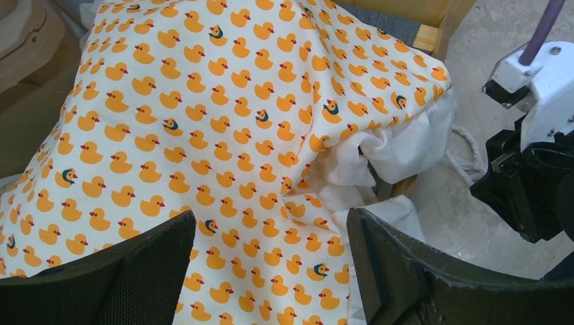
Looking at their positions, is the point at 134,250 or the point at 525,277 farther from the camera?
the point at 525,277

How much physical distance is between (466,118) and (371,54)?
20.1 cm

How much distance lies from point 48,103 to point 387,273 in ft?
1.18

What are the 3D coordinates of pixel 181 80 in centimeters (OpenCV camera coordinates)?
(-9.0, -6.8, 23.5)

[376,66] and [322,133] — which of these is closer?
[322,133]

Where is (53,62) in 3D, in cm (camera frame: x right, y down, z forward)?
(-22.7, -9.7, 27.3)

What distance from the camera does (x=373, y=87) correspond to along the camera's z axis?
23.6cm

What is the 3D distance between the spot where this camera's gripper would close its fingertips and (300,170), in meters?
0.07

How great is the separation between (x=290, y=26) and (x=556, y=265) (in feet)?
1.31

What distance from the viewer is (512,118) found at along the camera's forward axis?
37.5 cm

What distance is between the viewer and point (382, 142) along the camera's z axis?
8.71 inches

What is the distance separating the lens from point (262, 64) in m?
0.24

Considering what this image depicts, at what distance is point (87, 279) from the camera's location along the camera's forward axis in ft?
0.21

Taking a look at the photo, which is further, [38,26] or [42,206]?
[38,26]

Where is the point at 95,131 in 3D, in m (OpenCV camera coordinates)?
(-0.144, -0.025, 0.211)

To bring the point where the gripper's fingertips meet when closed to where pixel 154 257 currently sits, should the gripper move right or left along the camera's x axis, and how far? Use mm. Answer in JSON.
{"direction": "left", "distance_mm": 37}

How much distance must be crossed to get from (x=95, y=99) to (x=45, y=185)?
73 millimetres

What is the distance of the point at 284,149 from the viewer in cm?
24.8

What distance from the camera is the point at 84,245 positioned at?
0.676 feet

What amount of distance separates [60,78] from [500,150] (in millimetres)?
409

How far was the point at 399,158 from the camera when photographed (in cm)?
23.3

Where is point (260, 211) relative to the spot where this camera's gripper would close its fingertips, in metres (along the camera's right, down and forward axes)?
(-0.019, 0.017, 0.109)

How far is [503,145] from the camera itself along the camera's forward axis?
226 millimetres

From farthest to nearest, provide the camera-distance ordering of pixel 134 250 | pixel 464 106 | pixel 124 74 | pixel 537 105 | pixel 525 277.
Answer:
pixel 464 106 → pixel 525 277 → pixel 124 74 → pixel 537 105 → pixel 134 250

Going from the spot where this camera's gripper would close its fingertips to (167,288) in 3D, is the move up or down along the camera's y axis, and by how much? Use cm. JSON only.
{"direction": "down", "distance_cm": 2.2}

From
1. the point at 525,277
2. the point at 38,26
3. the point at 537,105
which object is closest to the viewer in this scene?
the point at 537,105

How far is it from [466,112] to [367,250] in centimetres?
34.8
